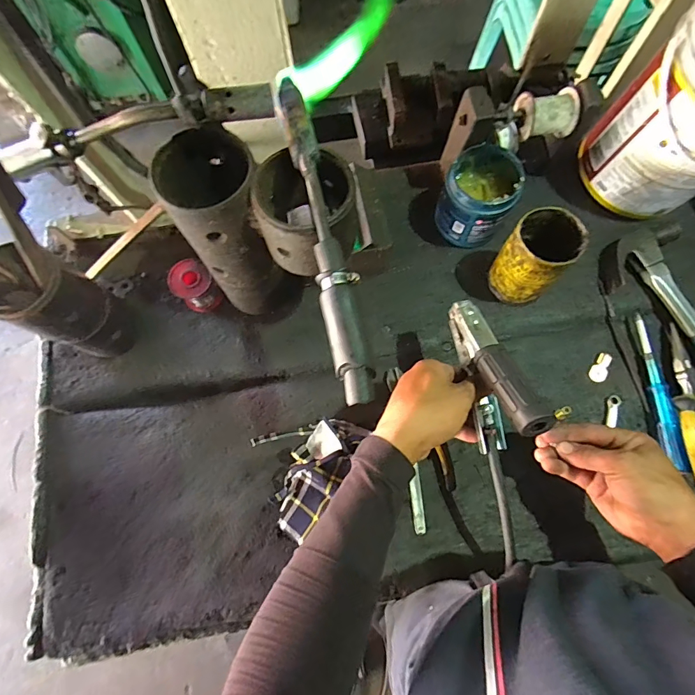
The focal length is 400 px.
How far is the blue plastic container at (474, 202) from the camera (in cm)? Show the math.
Opposite edges: (510, 151), (443, 239)
True size ≈ 14.5 cm
Size in pixels = √((510 − 443)² + (239 − 151)²) = 111 px
Distance = focal length × true size / size in pixels = 400 × 14.5 / 111 = 52.3 cm
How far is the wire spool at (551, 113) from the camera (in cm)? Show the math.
Opposite edges: (512, 110), (581, 110)
True size ≈ 8.4 cm
Size in pixels = 581 − 512 = 69 px
Distance = focal length × true size / size in pixels = 400 × 8.4 / 69 = 48.7 cm
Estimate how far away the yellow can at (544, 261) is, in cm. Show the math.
Opposite edges: (493, 295), (574, 215)
True size ≈ 14.1 cm
Size in pixels = √((574 − 493)² + (295 − 215)²) = 114 px
Distance = focal length × true size / size in pixels = 400 × 14.1 / 114 = 49.5 cm
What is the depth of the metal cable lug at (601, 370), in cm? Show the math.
Opposite edges: (604, 352), (595, 383)
True size ≈ 4.1 cm
Size in pixels = √((604 − 595)² + (383 − 352)²) = 32 px
Distance = focal length × true size / size in pixels = 400 × 4.1 / 32 = 51.2 cm
